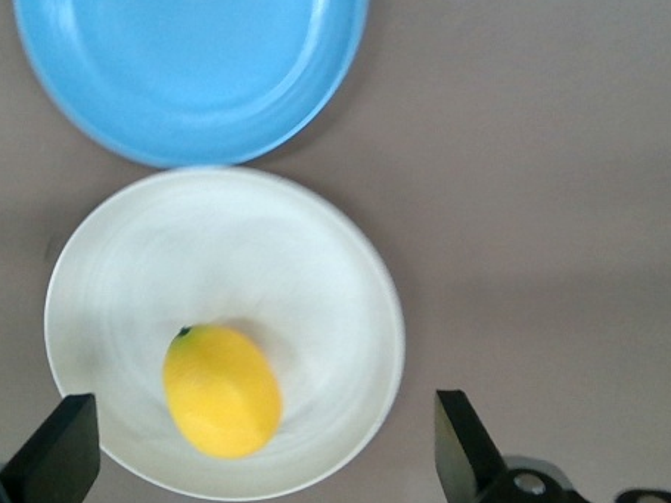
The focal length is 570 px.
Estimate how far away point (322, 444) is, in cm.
37.4
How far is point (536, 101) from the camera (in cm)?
33.2
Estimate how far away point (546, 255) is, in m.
0.351
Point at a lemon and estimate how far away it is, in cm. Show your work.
Position in the image: (220, 384)
Opposite edges: (209, 325), (236, 458)
Span in the image = sqrt((236 - 209)^2 + (458 - 325)^2) = 136 px
True span: about 8.0 cm
Distance = focal length * true span / span in the image = 570 * 8.0 / 136 = 33.5 cm
